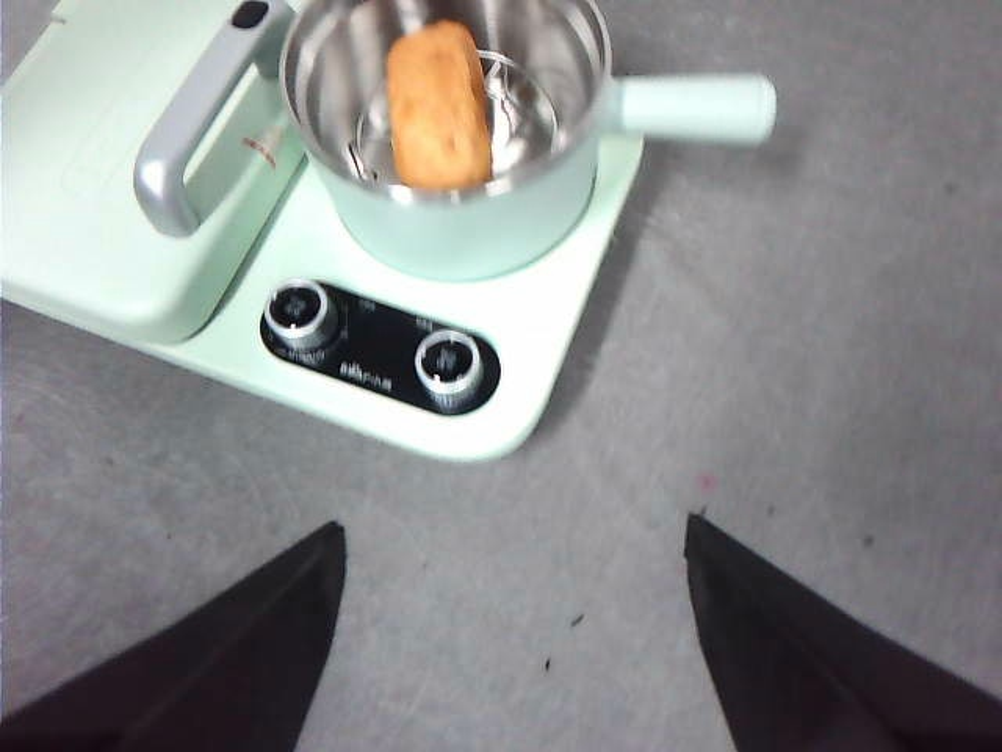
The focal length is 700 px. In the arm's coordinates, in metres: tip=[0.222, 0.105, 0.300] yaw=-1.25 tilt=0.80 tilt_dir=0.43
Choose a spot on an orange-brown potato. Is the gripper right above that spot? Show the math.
Orange-brown potato: at (440, 107)
Going straight down, the gripper lands at: (563, 646)
Error right in the image ≈ -0.049 m
Error up in the image ≈ 0.224 m
Image right, in the arm's axes = (cos(yaw), sin(yaw)) = (cos(-1.25), sin(-1.25)) = (0.315, -0.949)
Image up, in the arm's axes = (-sin(yaw), cos(yaw)) = (0.949, 0.315)
Move = error right × image right + error up × image up = -0.049 × (0.315, -0.949) + 0.224 × (0.949, 0.315) = (0.197, 0.117) m
Goal = tip + move = (0.222, 0.105) + (0.197, 0.117) = (0.419, 0.222) m
Distance to move = √(0.197² + 0.117²) = 0.229 m
Lined up (within 0.02 m)? 0.229 ≥ 0.02, so no
